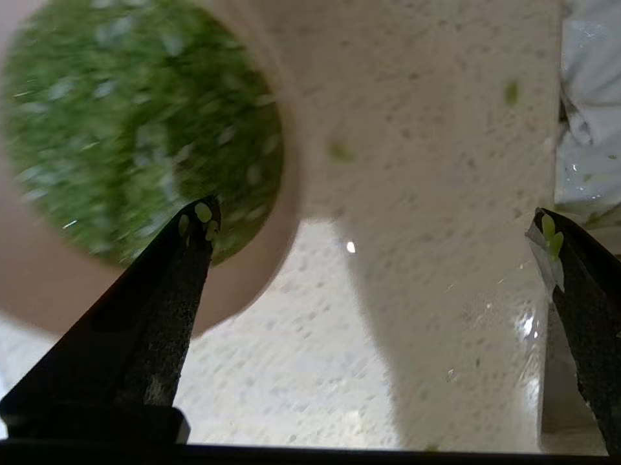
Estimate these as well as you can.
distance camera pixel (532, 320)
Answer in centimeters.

The camera is 18.1 centimeters from pixel (532, 320).

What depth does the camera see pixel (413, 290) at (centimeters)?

Its depth is about 18.0 centimeters.

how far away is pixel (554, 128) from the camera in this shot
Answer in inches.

Roughly 6.0 inches.

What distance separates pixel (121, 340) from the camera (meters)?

0.074 meters, roughly.

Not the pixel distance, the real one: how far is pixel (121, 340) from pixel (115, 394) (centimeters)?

It's about 1.0 centimeters.

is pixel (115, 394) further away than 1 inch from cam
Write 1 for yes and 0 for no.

1

